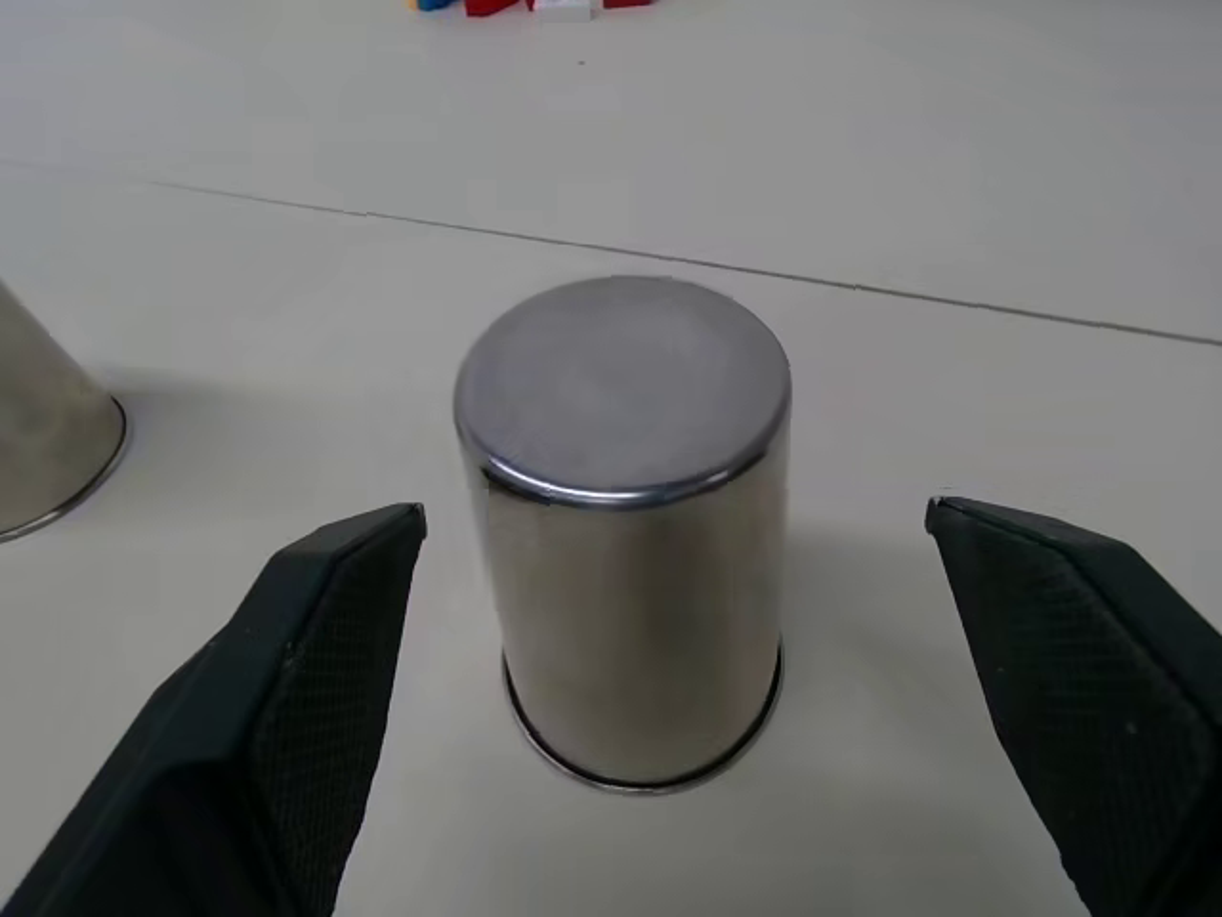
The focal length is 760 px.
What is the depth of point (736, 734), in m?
0.136
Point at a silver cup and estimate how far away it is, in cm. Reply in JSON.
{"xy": [621, 402], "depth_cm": 10.1}
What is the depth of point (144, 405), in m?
0.225
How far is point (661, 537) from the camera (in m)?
0.096
